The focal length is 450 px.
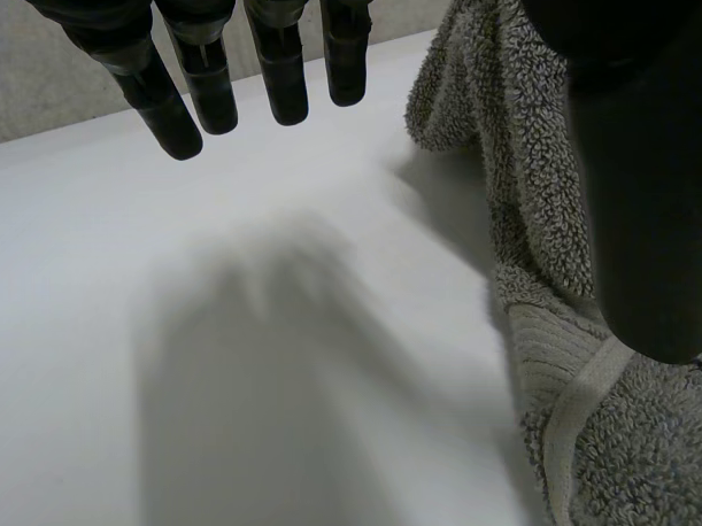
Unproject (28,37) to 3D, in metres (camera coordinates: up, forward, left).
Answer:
(0.274, 0.550, 0.391)

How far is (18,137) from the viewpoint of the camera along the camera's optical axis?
586mm

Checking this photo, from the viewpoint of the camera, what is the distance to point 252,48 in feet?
2.193

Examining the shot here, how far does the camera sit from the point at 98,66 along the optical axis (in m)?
0.593

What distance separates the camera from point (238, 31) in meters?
0.651

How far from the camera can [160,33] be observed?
606 mm

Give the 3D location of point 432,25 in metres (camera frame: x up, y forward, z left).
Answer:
(0.416, 0.785, -0.143)

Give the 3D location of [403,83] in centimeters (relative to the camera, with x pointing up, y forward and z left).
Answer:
(19.5, 48.8, -5.8)

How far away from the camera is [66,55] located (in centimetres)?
57.3

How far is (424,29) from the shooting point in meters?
0.782

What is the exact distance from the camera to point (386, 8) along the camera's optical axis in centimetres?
73.5

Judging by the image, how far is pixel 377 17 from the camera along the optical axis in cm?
73.3
